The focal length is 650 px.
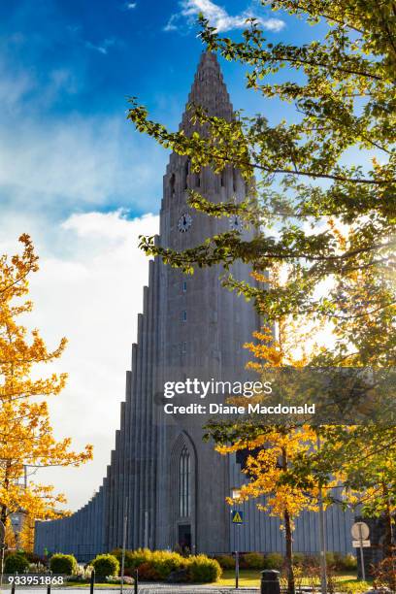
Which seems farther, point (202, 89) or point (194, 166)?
point (202, 89)

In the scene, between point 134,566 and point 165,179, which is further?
point 165,179

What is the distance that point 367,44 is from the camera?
11.9 metres

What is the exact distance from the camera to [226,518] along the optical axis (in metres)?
58.4

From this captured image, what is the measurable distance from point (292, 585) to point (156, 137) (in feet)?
51.7

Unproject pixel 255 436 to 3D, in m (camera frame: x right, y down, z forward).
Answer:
(1.14, 2.74, 12.70)

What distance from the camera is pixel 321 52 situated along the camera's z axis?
12.3 metres

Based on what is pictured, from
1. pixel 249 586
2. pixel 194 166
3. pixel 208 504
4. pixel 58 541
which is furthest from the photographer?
pixel 58 541

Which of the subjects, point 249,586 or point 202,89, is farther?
point 202,89

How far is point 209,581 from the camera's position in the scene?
33.1m

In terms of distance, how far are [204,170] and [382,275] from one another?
190 feet

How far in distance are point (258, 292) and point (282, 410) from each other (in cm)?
400

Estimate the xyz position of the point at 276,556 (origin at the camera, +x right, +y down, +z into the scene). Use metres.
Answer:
(5.31, 17.64, 43.84)

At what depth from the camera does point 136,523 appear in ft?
211

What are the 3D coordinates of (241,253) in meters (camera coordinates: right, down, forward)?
(0.80, -0.80, 11.93)

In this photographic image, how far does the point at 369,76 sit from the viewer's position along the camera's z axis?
39.6 ft

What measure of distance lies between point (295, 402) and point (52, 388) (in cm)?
803

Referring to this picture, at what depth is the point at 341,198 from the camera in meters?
11.6

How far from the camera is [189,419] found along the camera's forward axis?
204 ft

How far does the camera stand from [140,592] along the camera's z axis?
25500mm

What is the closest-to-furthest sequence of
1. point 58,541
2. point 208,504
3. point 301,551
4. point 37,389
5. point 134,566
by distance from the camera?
1. point 37,389
2. point 134,566
3. point 301,551
4. point 208,504
5. point 58,541

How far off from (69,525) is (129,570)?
37.5m

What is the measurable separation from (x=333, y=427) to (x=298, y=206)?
15.2ft
